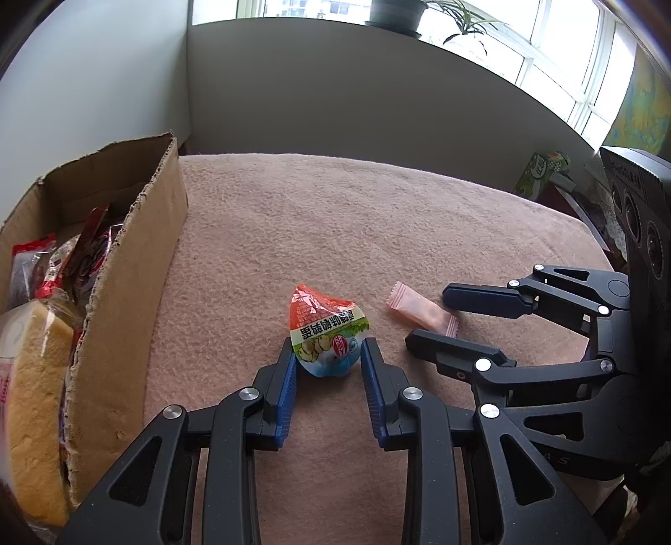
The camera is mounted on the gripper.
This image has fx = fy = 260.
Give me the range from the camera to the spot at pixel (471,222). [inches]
roughly 8.6 inches

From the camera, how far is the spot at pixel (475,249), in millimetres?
roughly 196 millimetres

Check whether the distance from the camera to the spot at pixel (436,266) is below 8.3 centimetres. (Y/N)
N

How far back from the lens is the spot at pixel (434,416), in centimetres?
roughly 6.4 centimetres

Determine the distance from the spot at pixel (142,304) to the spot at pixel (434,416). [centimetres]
roughly 12.8 centimetres

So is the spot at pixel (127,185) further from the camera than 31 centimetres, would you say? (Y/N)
N

